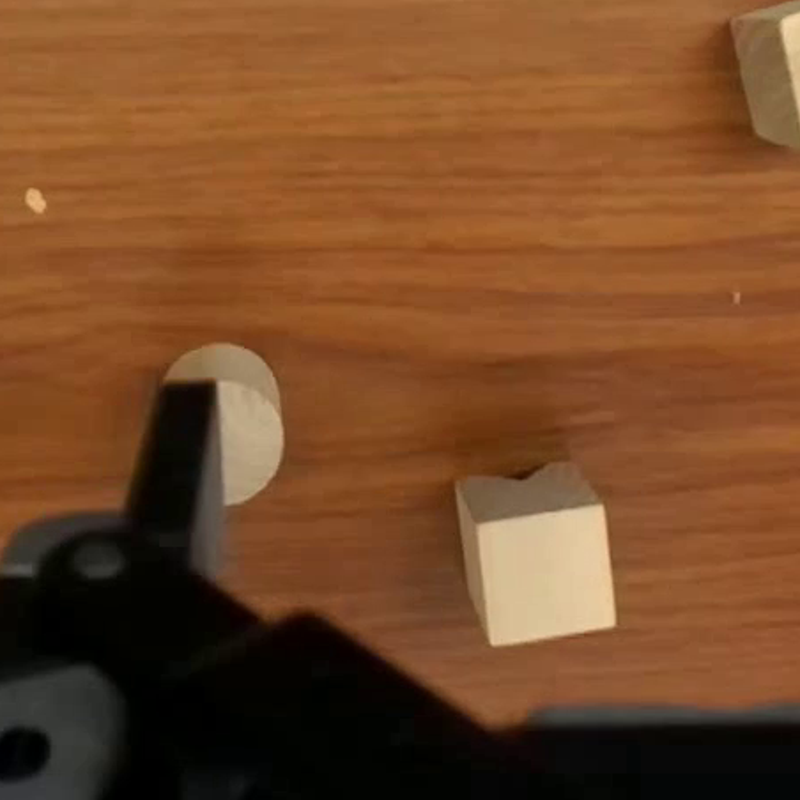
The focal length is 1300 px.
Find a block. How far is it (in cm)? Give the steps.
Location: (535, 523)
Endpoints: (525, 479), (550, 638)
Span in the image = √((550 - 525)² + (638 - 479)²) = 161 px
Actual span ≈ 3.8 cm
Depth = focal length × actual span / span in the image = 1300 × 3.8 / 161 = 30.7 cm
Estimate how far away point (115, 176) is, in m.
0.303
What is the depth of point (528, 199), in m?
0.313
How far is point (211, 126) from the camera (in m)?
0.302
